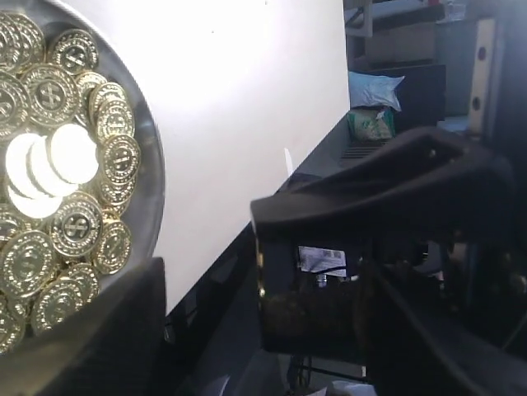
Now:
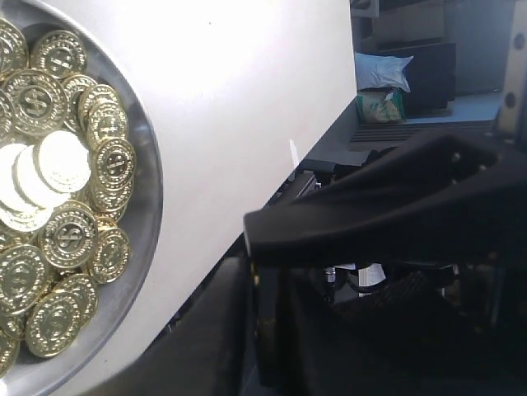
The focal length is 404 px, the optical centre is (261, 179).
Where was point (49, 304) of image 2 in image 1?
[55, 290]
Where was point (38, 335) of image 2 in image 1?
[43, 320]
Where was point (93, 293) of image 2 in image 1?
[95, 283]
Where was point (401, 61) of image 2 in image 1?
[393, 81]
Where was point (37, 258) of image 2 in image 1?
[45, 245]
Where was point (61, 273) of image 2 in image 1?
[66, 262]
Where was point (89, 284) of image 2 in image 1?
[92, 274]
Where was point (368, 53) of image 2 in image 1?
[361, 72]
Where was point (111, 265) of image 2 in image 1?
[113, 257]
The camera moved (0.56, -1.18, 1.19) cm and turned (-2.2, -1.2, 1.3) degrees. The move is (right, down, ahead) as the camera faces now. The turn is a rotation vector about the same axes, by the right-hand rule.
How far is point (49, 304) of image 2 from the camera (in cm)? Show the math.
In image 1: (55, 290)
Lens distortion: small
With the camera's turn undone = (55, 290) rotated by (2.2, 1.2, -1.3) degrees = (70, 277)
Shift in y = 277 - 304 = -27 px
Pixels from centre = 277 - 179 = 98 px
Depth = (focal length × move down - pixels from centre × move ahead) / shift = (404 × (-1.18) - 98 × 1.19) / (-27) = (-476.72 - 116.62) / (-27) = -593.34 / (-27) = 22.0 cm
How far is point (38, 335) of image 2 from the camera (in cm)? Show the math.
In image 1: (43, 320)
Lens distortion: small
With the camera's turn undone = (43, 320) rotated by (2.2, 1.2, -1.3) degrees = (59, 306)
Shift in y = 306 - 335 = -29 px
Pixels from centre = 306 - 179 = 127 px
Depth = (focal length × move down - pixels from centre × move ahead) / shift = (404 × (-1.18) - 127 × 1.19) / (-29) = (-476.72 - 151.13) / (-29) = -627.85 / (-29) = 21.7 cm
